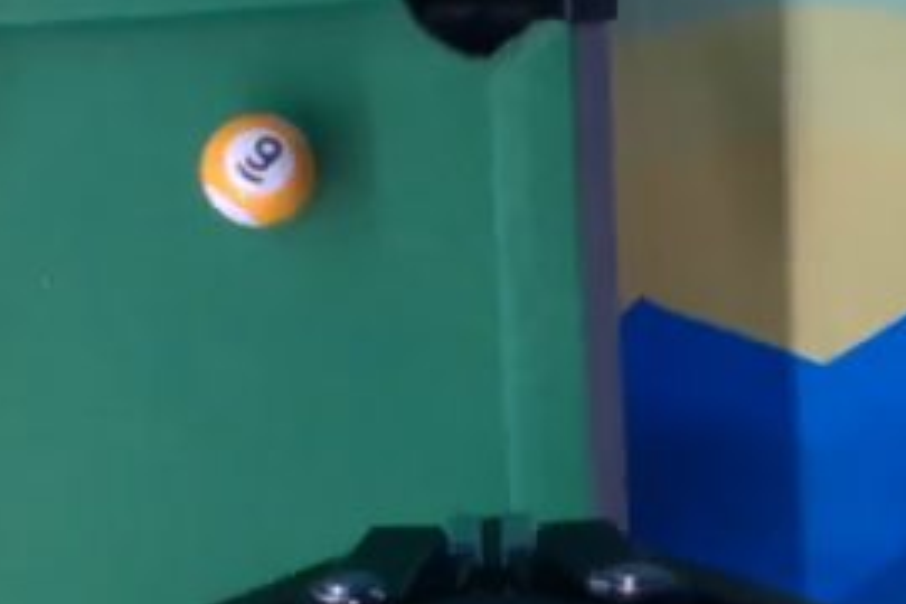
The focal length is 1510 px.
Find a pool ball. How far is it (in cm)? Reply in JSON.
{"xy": [253, 169], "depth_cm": 33.4}
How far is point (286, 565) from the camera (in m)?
0.38
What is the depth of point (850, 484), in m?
0.45
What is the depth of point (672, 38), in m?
0.42
